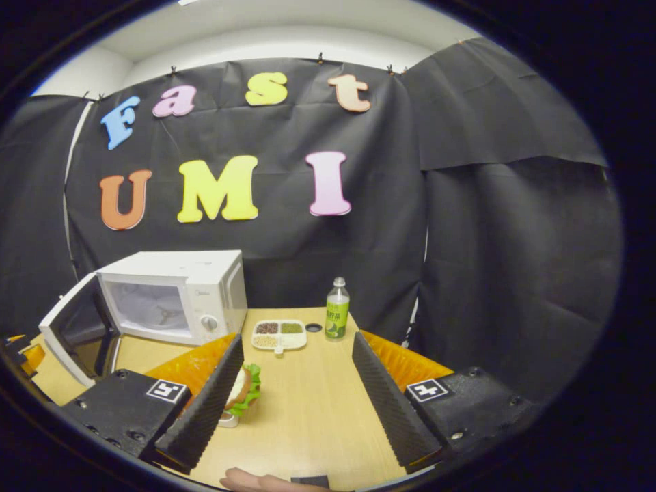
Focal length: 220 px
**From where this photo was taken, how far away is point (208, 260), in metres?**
About 0.595 metres.

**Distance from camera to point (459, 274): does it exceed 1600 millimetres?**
nope

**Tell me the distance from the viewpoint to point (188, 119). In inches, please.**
25.8 inches from the camera.

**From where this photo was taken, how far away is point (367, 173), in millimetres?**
About 840 millimetres from the camera.

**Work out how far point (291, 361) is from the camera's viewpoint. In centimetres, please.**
I'd say 46.3 centimetres.

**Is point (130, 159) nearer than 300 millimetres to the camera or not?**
nope

